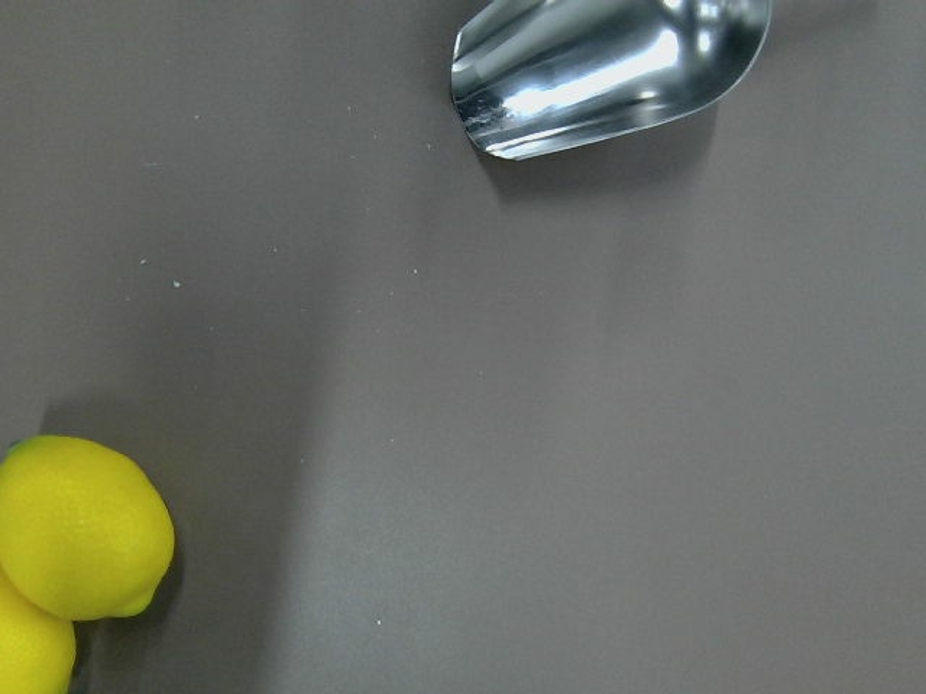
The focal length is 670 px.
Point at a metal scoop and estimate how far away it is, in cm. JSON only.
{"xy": [608, 71], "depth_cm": 31.4}
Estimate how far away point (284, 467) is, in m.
0.337
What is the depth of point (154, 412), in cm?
33.3
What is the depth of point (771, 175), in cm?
34.3
